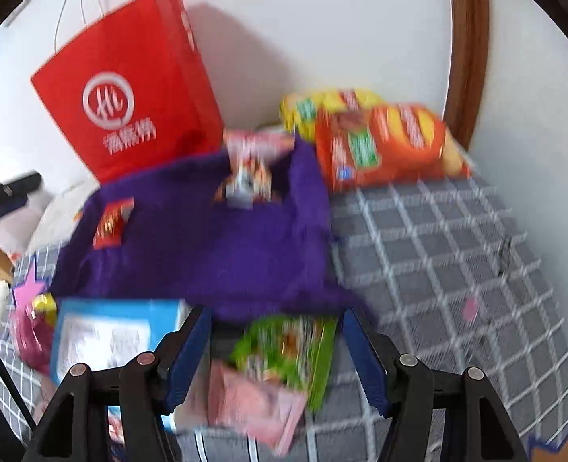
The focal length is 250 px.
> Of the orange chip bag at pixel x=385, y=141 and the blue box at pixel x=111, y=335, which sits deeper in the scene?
The orange chip bag.
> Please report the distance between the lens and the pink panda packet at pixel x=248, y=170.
25.0 centimeters.
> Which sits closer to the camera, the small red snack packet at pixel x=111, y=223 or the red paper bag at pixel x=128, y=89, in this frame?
The red paper bag.
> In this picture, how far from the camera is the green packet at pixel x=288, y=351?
16.2 centimeters.
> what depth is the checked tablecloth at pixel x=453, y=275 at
19.0 centimeters.
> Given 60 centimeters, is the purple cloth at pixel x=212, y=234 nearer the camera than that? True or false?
True.
